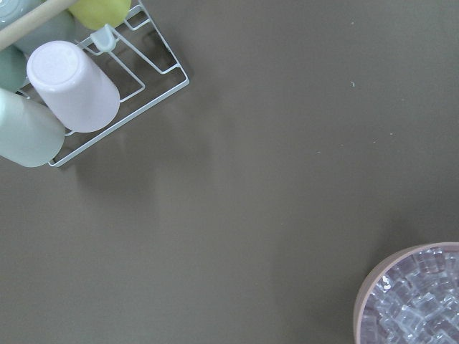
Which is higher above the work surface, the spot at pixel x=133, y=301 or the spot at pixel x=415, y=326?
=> The one that's higher is the spot at pixel x=415, y=326.
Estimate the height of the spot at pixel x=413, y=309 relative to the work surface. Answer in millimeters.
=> Relative to the work surface, the height of the spot at pixel x=413, y=309 is 64 millimeters.
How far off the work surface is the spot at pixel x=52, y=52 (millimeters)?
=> Measured up from the work surface, the spot at pixel x=52, y=52 is at 161 millimeters.
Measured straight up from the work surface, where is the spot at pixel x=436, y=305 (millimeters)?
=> Measured up from the work surface, the spot at pixel x=436, y=305 is at 61 millimeters.
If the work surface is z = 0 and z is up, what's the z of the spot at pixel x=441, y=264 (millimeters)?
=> The spot at pixel x=441, y=264 is 63 millimeters above the work surface.
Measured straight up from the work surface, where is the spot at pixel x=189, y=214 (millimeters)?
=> Relative to the work surface, the height of the spot at pixel x=189, y=214 is 0 millimeters.
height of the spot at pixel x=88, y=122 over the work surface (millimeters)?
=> Relative to the work surface, the height of the spot at pixel x=88, y=122 is 102 millimeters.
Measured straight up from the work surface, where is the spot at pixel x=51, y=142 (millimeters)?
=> Measured up from the work surface, the spot at pixel x=51, y=142 is at 99 millimeters.
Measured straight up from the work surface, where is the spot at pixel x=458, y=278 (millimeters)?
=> The spot at pixel x=458, y=278 is 60 millimeters above the work surface.
